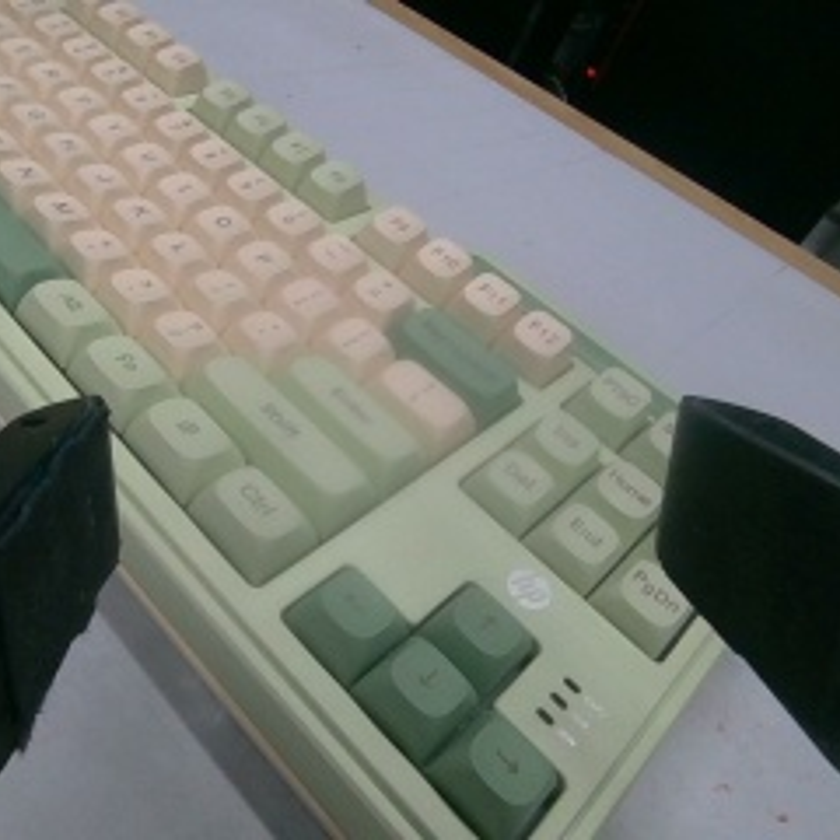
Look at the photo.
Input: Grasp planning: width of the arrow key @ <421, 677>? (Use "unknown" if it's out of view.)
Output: 0.7in.
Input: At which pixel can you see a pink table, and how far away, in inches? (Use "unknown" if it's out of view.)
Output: unknown
